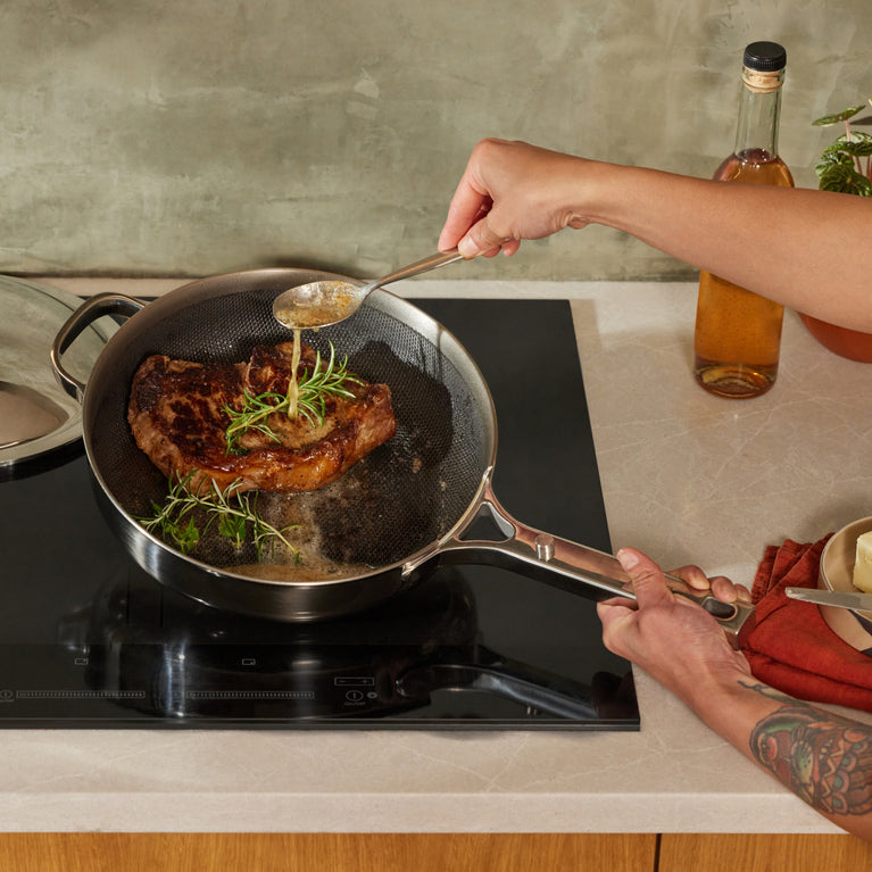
Prompt: What does the glass bottle at (731, 305) measure lengthwise in inches? No need to be exact. Return JSON.
Response: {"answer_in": 10}

Prompt: For the glass bottle at (731, 305), is its width over 1.9 inches? Return JSON.
Response: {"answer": true}

Prompt: Can you estimate how long the seared steak at (262, 461) is in inches? No need to be exact. Return JSON.
Response: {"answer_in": 7}

Prompt: depth from camera for the glass bottle at (731, 305)
Give it in inches. No need to be exact. Return JSON.
Response: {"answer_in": 46}

Prompt: Can u tell how long the stainless steel frying pan at (371, 497) is
Give it in inches. No need to be exact. Return JSON.
Response: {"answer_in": 20}

